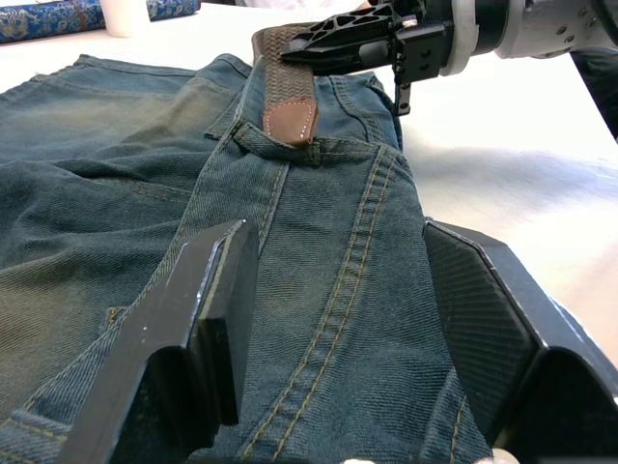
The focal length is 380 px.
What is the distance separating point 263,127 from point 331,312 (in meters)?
0.134

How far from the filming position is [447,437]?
0.120 meters

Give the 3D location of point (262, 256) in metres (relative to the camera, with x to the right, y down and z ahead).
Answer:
(-0.021, 0.013, 0.183)

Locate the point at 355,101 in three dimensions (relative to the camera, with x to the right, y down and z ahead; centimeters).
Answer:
(4.1, -10.6, 31.2)

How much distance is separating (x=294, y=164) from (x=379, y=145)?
0.175 feet

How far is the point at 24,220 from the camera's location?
19.6 centimetres

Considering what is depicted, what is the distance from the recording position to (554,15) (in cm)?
21.9

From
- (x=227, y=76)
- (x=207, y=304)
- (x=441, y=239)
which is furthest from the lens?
(x=227, y=76)

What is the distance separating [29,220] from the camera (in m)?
0.196

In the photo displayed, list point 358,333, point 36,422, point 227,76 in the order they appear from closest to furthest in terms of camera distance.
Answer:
point 36,422
point 358,333
point 227,76

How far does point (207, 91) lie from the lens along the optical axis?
1.169 ft

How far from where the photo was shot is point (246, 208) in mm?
205

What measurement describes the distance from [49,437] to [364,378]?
10.1 centimetres

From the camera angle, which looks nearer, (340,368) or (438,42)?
(340,368)

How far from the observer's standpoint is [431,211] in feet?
0.758

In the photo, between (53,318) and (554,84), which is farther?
(554,84)

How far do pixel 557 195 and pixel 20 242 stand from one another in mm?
317

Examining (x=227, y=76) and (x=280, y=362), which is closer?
(x=280, y=362)

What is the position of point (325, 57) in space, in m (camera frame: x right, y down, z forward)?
(0.013, -0.117, 0.255)

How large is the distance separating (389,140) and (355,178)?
0.055 m

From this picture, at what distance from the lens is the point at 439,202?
0.239 metres

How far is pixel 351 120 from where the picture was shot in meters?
0.284
